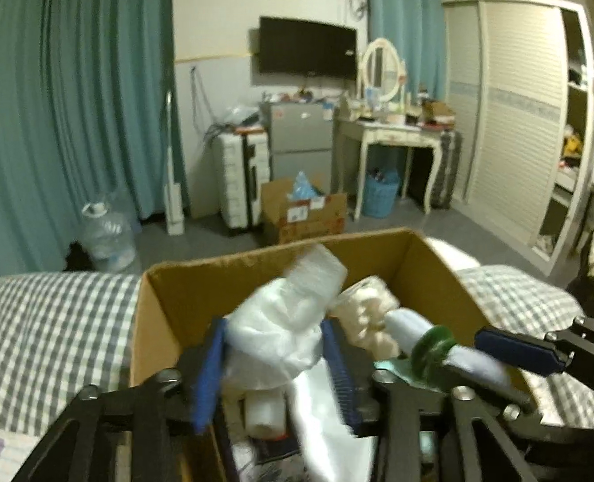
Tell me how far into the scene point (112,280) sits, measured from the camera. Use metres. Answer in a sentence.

The depth is 0.29 meters.

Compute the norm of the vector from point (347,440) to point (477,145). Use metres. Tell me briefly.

roughly 2.51 meters

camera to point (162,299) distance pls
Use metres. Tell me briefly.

0.17 meters from the camera.

